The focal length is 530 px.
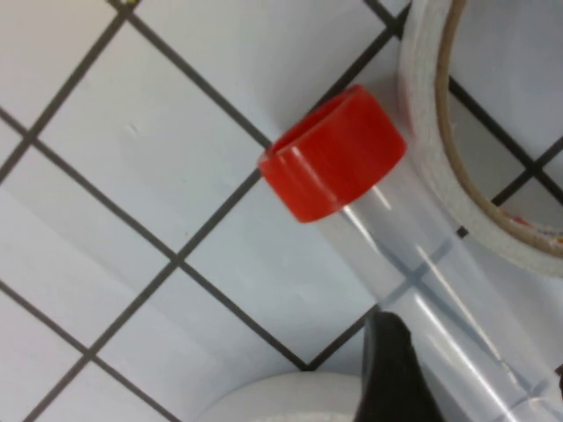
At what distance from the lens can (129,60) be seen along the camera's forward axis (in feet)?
0.413

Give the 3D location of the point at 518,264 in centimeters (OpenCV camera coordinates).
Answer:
(5.1, 1.1, 11.8)

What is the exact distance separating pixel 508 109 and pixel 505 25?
1.8 centimetres

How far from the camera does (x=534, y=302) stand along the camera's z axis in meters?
0.137

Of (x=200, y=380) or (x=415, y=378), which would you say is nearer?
(x=415, y=378)

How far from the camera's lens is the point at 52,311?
14.5 cm

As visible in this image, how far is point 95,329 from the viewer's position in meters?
0.146

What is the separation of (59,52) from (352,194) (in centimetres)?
7.6

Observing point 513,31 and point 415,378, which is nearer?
point 415,378

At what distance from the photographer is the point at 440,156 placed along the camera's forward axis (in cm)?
11.0

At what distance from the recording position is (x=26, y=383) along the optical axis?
0.498 feet

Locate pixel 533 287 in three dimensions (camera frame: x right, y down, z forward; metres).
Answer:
(0.063, 0.018, 0.136)

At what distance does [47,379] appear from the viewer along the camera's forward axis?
0.151 m

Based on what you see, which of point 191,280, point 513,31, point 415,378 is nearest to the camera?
point 415,378

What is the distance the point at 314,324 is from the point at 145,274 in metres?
0.046

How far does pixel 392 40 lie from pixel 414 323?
7.0 centimetres

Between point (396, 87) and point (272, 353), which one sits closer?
point (396, 87)

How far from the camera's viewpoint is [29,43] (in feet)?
0.412

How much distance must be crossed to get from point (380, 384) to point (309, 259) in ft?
0.189

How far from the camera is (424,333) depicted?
138 millimetres

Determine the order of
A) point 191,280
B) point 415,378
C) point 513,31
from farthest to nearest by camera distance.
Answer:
point 191,280, point 513,31, point 415,378

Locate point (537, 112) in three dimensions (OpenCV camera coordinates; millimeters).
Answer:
(58, -24, 124)

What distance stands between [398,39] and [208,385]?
102 millimetres
